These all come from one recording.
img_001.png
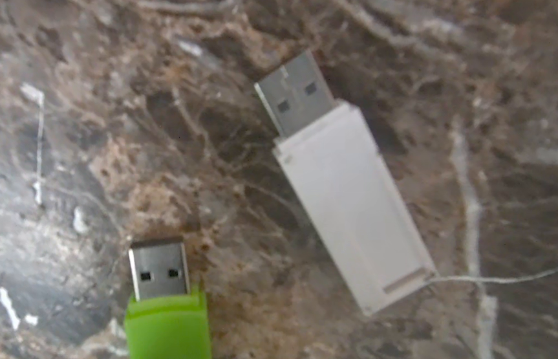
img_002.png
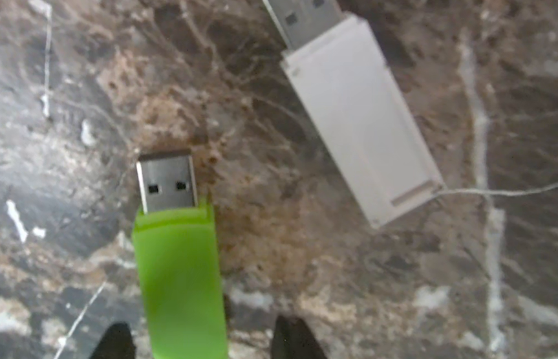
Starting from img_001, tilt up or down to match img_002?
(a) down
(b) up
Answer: a
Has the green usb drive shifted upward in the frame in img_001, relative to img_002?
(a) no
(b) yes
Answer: a
